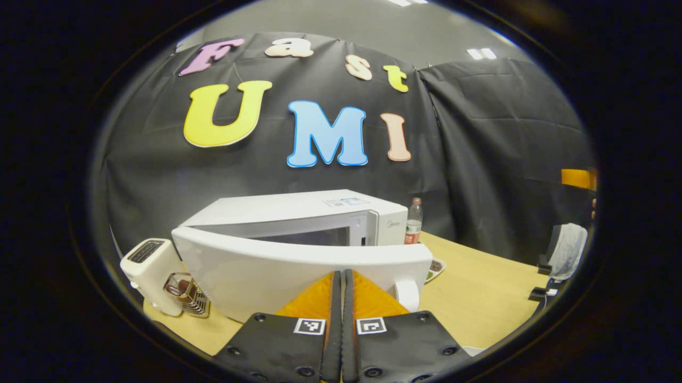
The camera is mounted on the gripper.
Estimate depth: point [244, 199]. Tell me briefly.
=> About 432 millimeters.
Estimate depth: point [225, 268]. Tell me briefly.
=> About 131 millimeters.
Estimate depth: point [319, 105]. Tell me briefly.
=> About 636 millimeters.
Estimate depth: point [322, 94]. Tell me briefly.
=> About 634 millimeters.
Estimate depth: point [306, 118]. Tell me briefly.
=> About 615 millimeters.
Estimate depth: point [380, 119]. Tell me briefly.
=> About 801 millimeters.
At what distance from the camera does point [410, 133] appear? Tell me briefly.
=> Looks like 906 millimeters.
